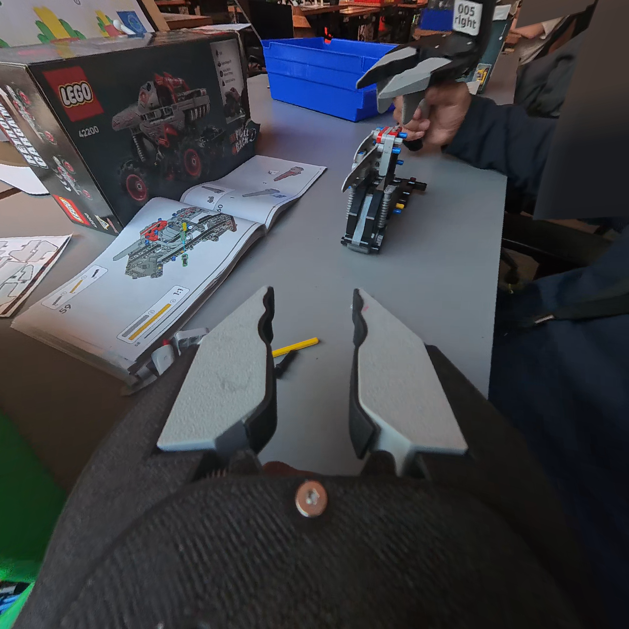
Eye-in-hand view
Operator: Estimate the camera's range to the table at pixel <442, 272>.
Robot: 10.5 inches
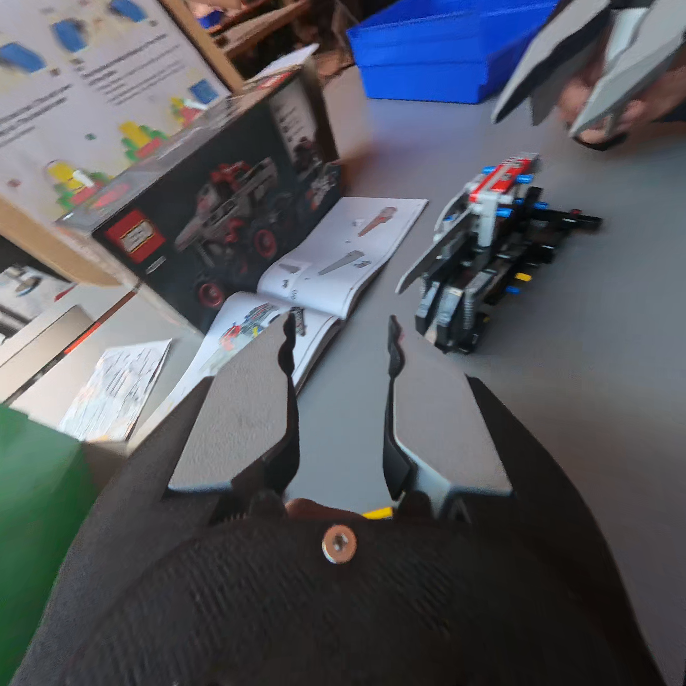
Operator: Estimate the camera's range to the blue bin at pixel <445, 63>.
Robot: 16.8 inches
